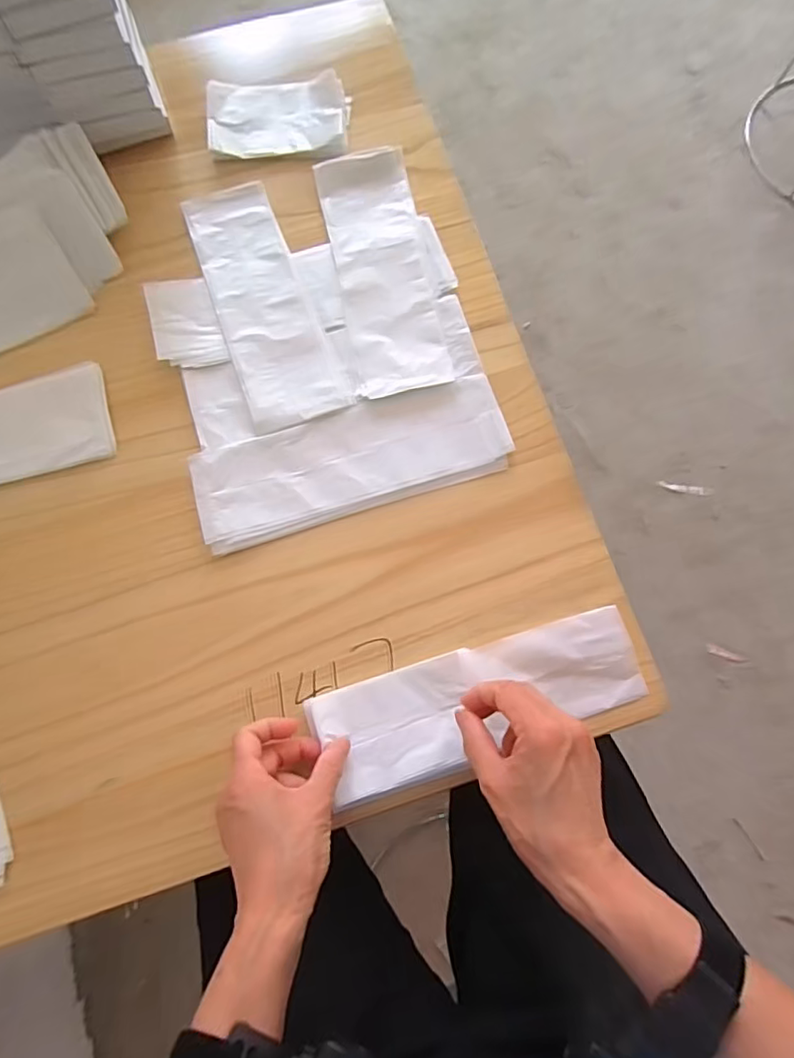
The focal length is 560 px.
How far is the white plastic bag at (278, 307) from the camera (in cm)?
50.2
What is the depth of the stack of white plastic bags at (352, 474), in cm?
46.8
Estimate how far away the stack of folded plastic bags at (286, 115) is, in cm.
53.8
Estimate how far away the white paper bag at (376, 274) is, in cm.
50.7
